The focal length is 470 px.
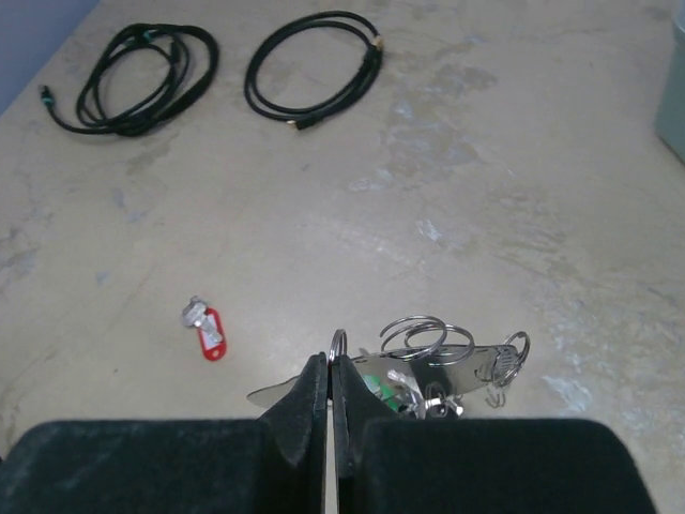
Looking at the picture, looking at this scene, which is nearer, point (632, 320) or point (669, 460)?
point (669, 460)

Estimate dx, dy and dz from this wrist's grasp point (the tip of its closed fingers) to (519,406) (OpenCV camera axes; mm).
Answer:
(125, 74, 169)

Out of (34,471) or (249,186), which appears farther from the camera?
(249,186)

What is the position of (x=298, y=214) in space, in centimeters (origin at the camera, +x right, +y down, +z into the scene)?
(-4.1, -3.9, 43.0)

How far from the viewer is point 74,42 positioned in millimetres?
654

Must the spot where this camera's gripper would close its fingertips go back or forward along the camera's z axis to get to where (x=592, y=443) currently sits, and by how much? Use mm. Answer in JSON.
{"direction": "back", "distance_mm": 114}

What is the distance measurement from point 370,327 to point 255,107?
0.28 m

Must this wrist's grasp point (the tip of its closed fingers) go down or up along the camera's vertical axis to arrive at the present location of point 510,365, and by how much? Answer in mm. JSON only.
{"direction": "down", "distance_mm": 46}

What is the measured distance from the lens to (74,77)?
2.031ft

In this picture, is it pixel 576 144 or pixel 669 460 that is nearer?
pixel 669 460

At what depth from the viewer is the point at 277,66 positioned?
518 millimetres

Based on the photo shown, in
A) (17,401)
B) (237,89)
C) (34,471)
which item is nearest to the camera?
(34,471)

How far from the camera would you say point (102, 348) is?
42.8 cm

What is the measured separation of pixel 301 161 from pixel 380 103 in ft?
0.32

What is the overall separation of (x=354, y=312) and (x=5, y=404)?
34.8cm

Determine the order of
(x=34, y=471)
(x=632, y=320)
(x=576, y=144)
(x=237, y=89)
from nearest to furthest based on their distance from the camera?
1. (x=34, y=471)
2. (x=632, y=320)
3. (x=576, y=144)
4. (x=237, y=89)

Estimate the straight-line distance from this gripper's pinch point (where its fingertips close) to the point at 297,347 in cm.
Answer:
23.7

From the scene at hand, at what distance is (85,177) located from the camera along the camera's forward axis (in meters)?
0.53

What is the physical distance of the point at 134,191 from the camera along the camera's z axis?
501 mm

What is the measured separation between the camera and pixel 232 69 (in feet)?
1.76

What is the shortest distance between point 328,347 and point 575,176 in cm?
24.1

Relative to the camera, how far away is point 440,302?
362mm

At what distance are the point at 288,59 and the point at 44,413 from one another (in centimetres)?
43.4

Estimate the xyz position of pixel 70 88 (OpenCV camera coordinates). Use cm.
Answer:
(-36.2, -22.4, 61.0)

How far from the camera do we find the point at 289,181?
449 millimetres

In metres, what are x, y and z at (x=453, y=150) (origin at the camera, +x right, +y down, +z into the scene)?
(0.098, -0.094, 0.415)

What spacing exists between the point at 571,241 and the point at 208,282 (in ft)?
1.01
